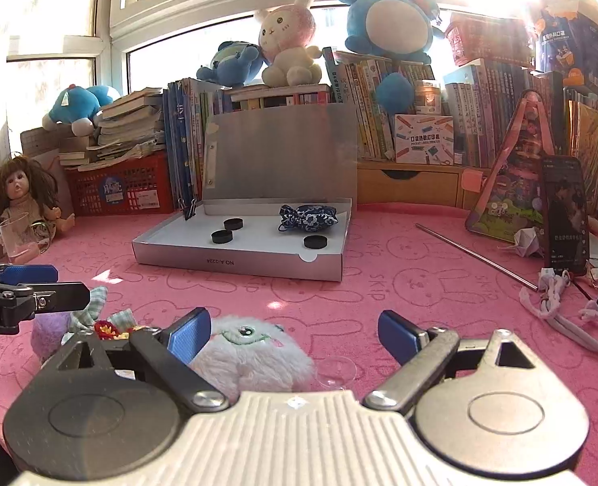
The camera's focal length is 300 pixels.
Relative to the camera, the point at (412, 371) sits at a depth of 0.066 meters.
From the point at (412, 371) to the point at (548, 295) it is 0.302 meters.
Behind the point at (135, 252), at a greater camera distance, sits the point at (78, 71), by 0.263 meters.
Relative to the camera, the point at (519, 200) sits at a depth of 0.379 meters.
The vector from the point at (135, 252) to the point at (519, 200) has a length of 0.596 meters.
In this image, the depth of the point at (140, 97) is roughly 0.543 meters.
